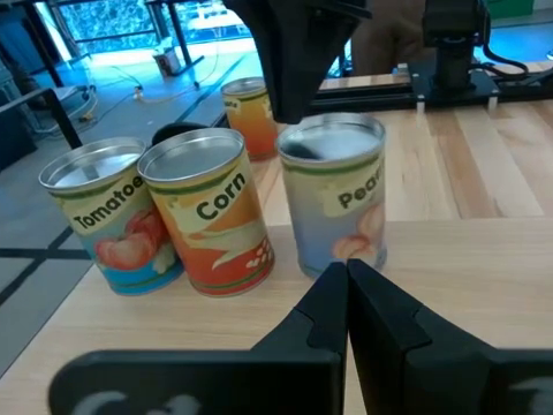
If the image were mirrored left-to-right, which side would the tomato can at (x=110, y=225) be on relative to the corn can at (x=207, y=213), right or left?

right

Say the tomato can at (x=110, y=225) is blown rightward. Does it drift toward the middle or the edge of the image?

the middle

